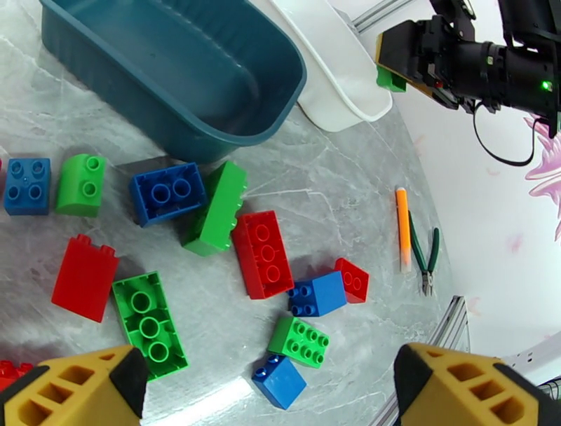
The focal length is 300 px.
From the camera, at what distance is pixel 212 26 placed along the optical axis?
0.814 feet

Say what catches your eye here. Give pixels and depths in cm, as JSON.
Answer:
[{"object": "legos", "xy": [264, 252], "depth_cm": 23.0}, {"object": "grey marble table", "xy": [336, 182], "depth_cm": 33.7}, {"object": "dark teal tray", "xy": [175, 140], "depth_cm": 18.7}, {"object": "orange marker", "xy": [403, 228], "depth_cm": 40.4}]

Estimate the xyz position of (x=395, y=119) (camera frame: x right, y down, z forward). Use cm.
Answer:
(24.7, -19.9, 52.4)

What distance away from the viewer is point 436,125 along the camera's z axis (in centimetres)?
54.2

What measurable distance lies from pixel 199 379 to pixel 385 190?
0.354 meters

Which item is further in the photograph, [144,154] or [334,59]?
[334,59]

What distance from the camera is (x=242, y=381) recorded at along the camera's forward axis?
20.5 centimetres

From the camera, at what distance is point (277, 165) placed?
0.931 ft

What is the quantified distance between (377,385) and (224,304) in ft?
0.783

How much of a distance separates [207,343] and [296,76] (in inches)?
9.18

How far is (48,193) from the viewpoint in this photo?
13.8 centimetres

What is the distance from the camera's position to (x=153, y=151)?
206mm

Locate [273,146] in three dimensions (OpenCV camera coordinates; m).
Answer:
(0.002, -0.073, 0.287)

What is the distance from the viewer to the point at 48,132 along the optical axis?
0.154m

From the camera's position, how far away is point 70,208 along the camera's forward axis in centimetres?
14.6

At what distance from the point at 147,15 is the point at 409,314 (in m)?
0.504

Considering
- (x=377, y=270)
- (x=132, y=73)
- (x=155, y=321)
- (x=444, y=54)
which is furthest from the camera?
(x=377, y=270)

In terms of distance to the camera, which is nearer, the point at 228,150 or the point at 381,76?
the point at 228,150
